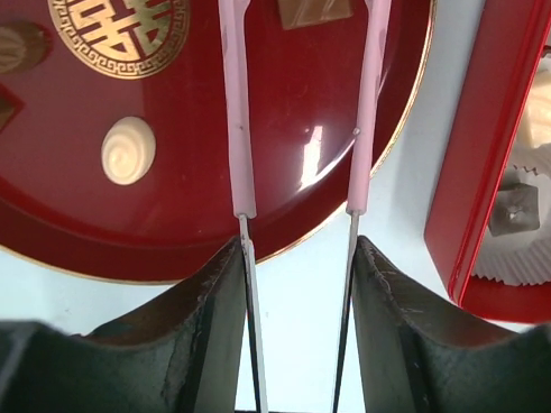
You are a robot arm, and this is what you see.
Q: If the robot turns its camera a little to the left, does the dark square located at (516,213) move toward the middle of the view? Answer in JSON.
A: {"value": "no"}
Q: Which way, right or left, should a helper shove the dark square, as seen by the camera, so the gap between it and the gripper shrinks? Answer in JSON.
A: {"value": "left"}
